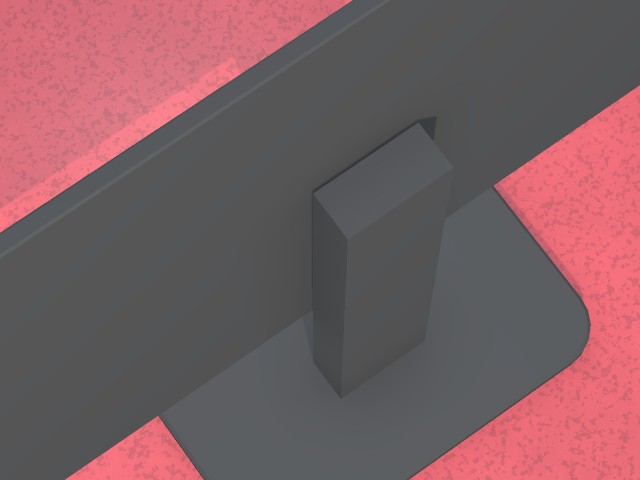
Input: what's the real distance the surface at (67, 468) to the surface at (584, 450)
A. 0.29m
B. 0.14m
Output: A
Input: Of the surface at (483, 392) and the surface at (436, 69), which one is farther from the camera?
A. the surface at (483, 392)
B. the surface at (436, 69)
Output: A
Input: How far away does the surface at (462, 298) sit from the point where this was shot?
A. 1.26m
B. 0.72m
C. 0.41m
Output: A
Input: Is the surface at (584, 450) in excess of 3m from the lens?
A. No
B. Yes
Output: A
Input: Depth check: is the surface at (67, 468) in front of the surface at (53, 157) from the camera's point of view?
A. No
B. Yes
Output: B
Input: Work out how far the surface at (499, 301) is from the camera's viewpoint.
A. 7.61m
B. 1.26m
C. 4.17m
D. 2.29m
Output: B
